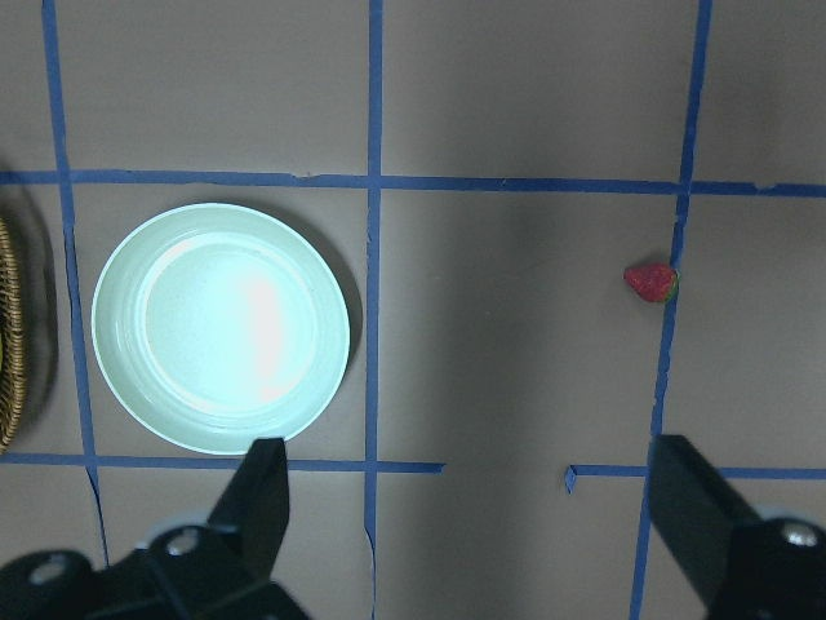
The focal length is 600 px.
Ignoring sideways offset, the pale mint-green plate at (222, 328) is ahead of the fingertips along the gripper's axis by 0.318 m.
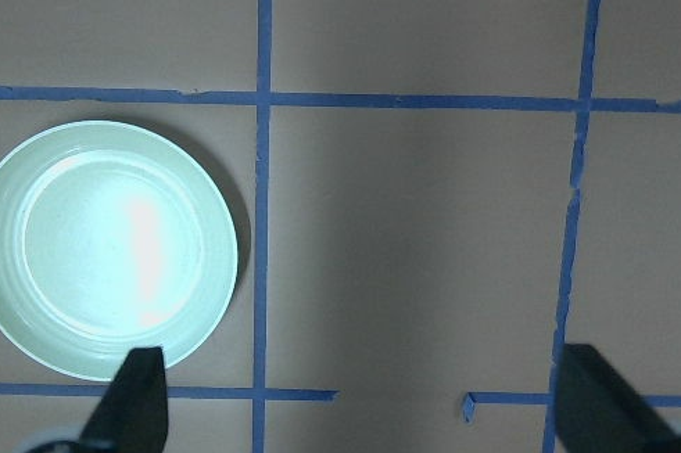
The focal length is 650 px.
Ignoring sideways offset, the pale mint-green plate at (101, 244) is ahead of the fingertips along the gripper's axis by 0.331 m.
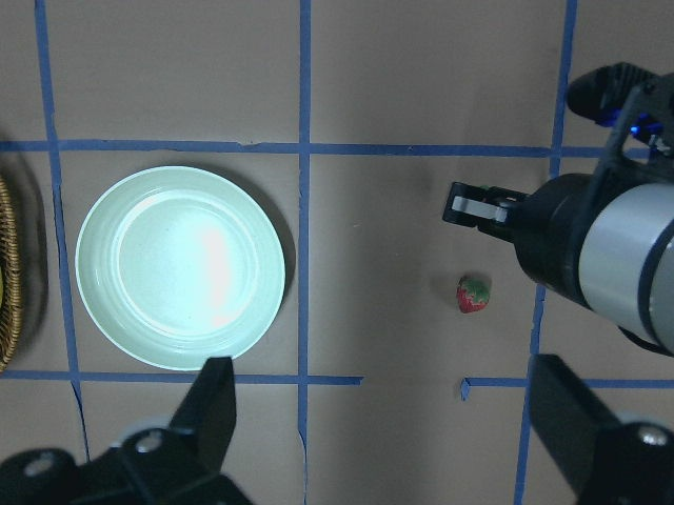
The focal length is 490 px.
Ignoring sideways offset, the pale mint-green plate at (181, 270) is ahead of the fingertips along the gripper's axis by 0.321 m.
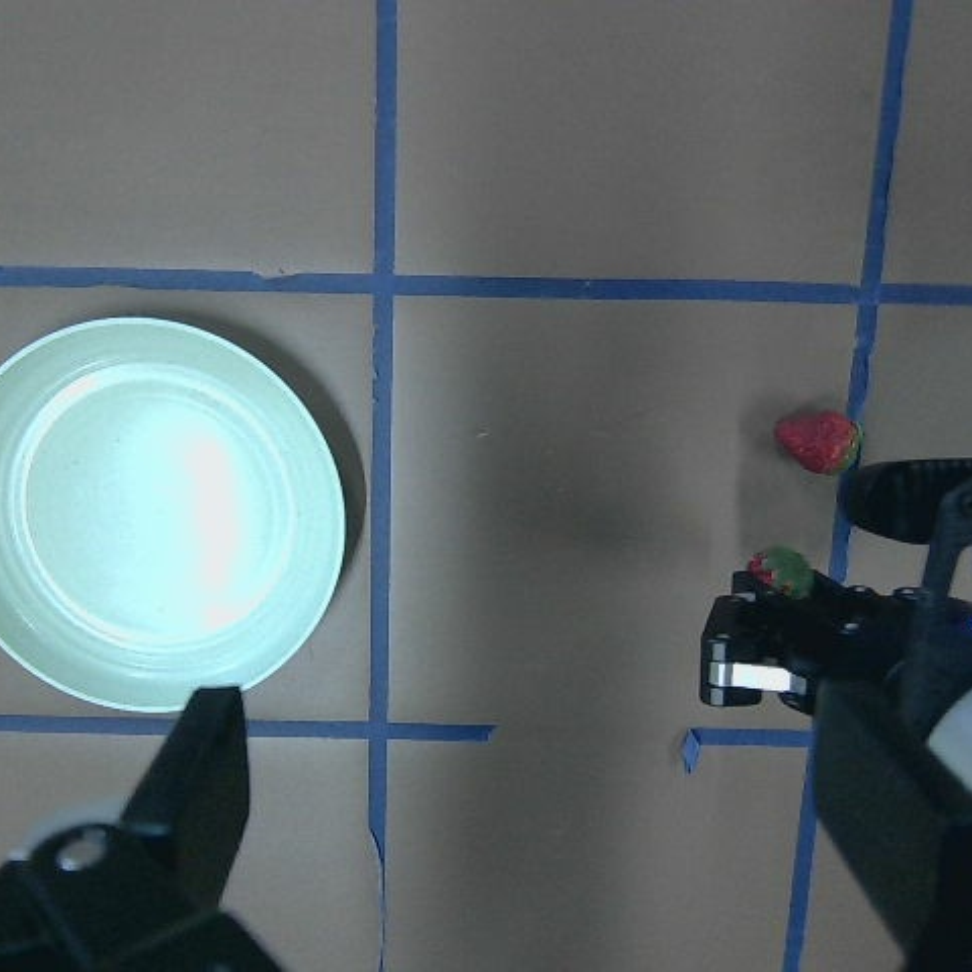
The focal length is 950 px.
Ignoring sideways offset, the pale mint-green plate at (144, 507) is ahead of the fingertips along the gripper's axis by 0.319 m.
